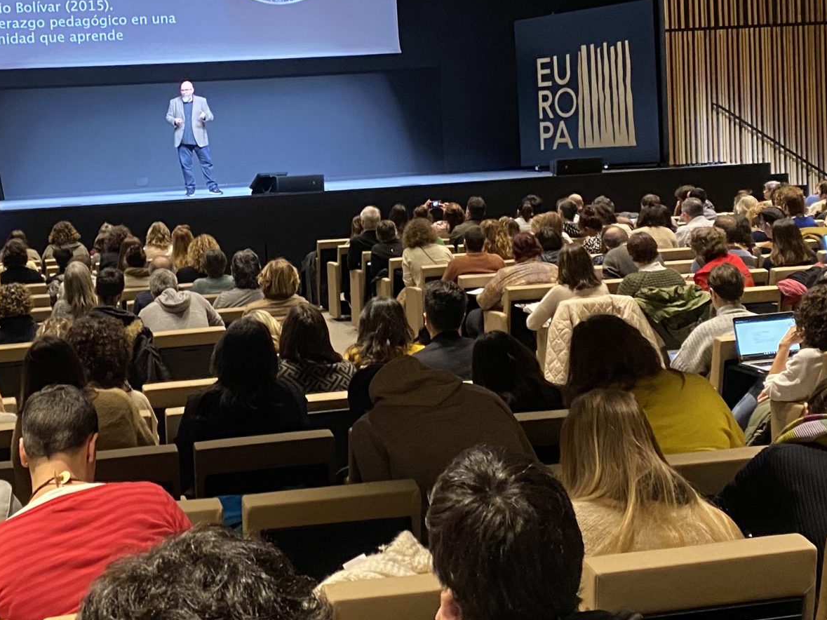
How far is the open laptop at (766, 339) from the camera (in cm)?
503.1
